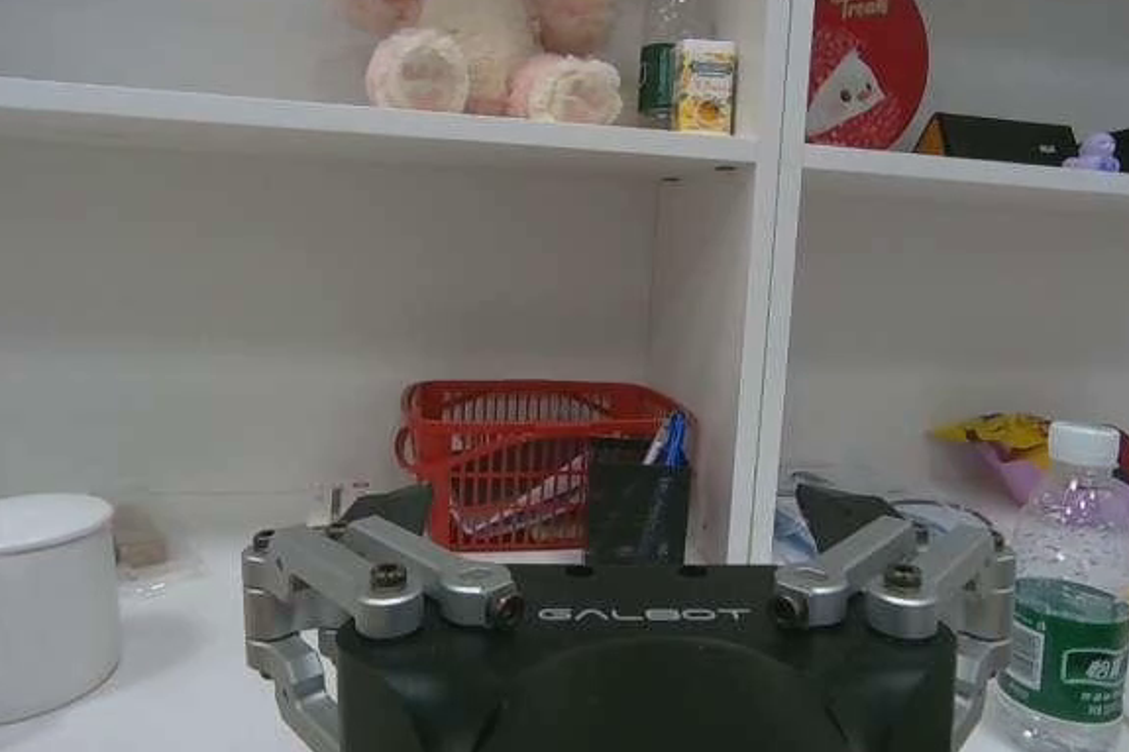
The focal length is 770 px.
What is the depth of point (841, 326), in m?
0.869
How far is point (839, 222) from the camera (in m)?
0.852
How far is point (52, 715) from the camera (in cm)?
40.2
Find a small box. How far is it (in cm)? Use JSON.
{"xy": [703, 95], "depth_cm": 60.3}
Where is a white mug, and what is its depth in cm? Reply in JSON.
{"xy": [42, 641], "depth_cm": 39.8}
